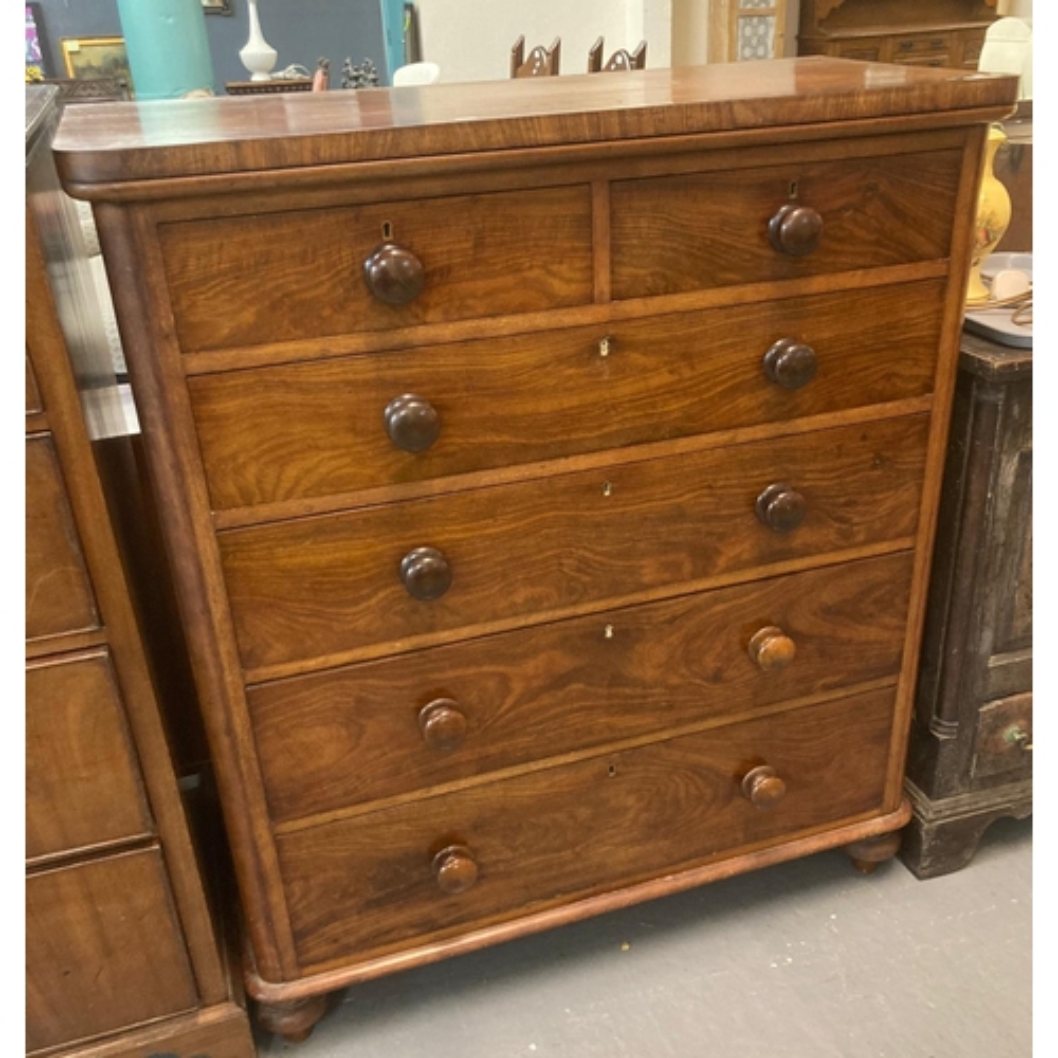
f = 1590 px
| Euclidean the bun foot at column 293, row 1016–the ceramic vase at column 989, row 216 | 1.55 m |
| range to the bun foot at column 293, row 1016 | 2.25 m |
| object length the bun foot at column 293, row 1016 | 0.10 m |
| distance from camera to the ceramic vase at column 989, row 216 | 2.37 m |
